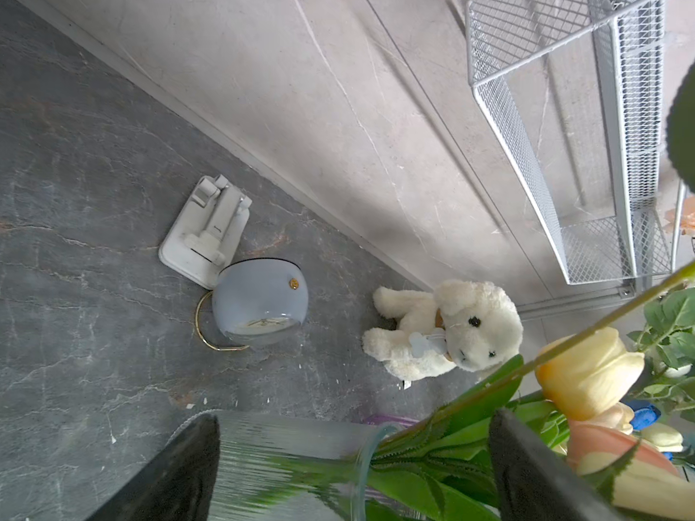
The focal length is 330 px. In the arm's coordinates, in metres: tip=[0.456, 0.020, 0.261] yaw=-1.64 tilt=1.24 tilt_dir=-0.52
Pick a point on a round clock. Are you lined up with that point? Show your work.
Round clock: at (260, 301)
Going straight down, the gripper lands at: (74, 451)
Error right in the picture: about 0.071 m
Error up in the picture: about 0.105 m
Picture right, in the arm's axes = (cos(yaw), sin(yaw)) = (cos(-1.64), sin(-1.64)) = (-0.069, -0.998)
Picture up, in the arm's axes = (-sin(yaw), cos(yaw)) = (0.998, -0.069)
Move = error right * picture right + error up * picture up = 0.071 * (-0.069, -0.998) + 0.105 * (0.998, -0.069) = (0.100, -0.078) m
Goal = tip + move = (0.456, 0.020) + (0.100, -0.078) = (0.556, -0.058) m
Length of the move = sqrt(0.100^2 + (-0.078)^2) = 0.127 m
Lined up (within 0.02 m)? 0.127 >= 0.02, so no
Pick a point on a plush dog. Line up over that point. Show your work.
Plush dog: at (448, 330)
Going straight down, the gripper lands at: (74, 451)
Error right in the picture: about 0.354 m
Error up in the picture: about 0.144 m
Picture right, in the arm's axes = (cos(yaw), sin(yaw)) = (cos(-1.64), sin(-1.64)) = (-0.069, -0.998)
Picture up, in the arm's axes = (-sin(yaw), cos(yaw)) = (0.998, -0.069)
Move = error right * picture right + error up * picture up = 0.354 * (-0.069, -0.998) + 0.144 * (0.998, -0.069) = (0.119, -0.363) m
Goal = tip + move = (0.456, 0.020) + (0.119, -0.363) = (0.575, -0.343) m
Length of the move = sqrt(0.119^2 + (-0.363)^2) = 0.382 m
Lined up to begin with (within 0.02 m)? 0.382 >= 0.02, so no
